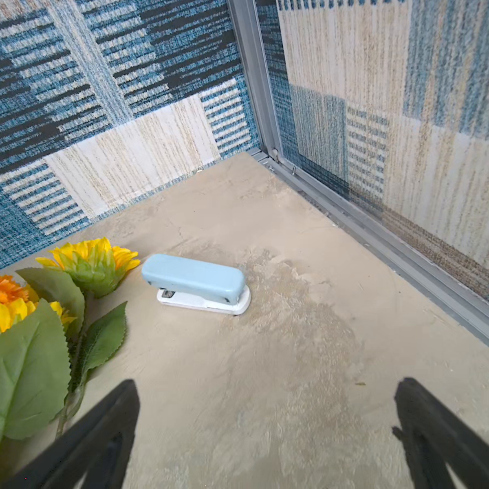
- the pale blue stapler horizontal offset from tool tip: Left: 6.8 cm.
